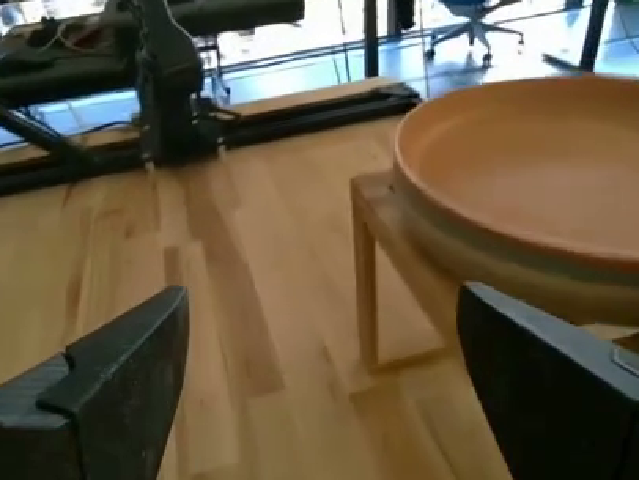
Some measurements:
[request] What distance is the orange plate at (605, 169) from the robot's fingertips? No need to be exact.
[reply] approx. 9 in
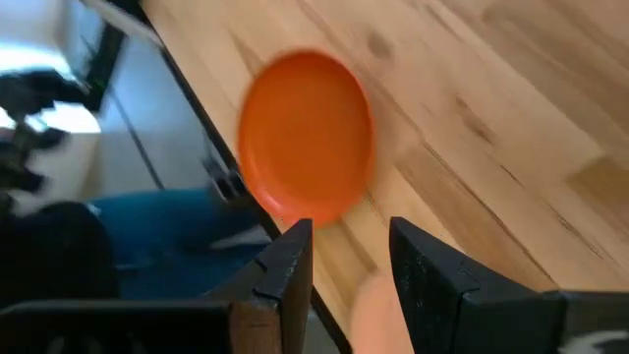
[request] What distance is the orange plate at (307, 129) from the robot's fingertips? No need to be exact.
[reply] approx. 11 in
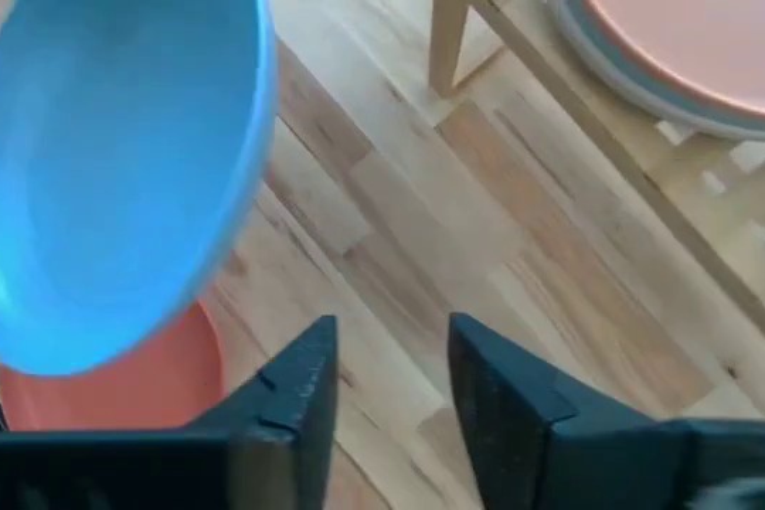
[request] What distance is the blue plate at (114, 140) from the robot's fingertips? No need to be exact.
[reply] approx. 6 in
